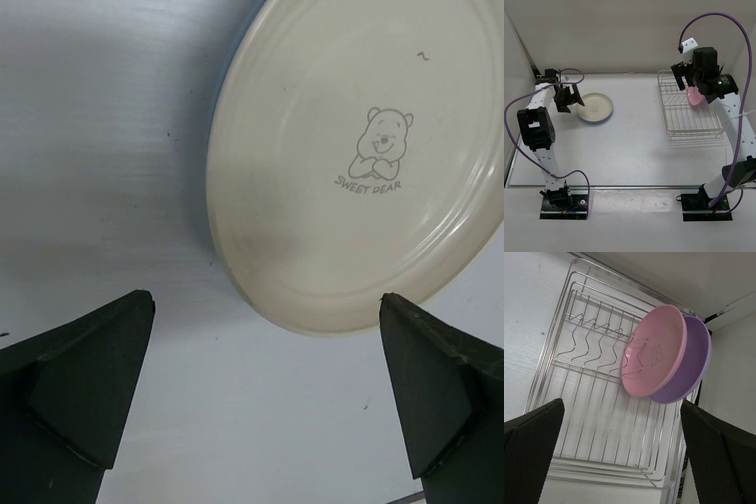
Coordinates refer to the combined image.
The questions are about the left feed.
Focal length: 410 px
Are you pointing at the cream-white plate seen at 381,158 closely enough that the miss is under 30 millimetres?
No
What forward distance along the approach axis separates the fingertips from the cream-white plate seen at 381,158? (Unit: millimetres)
104
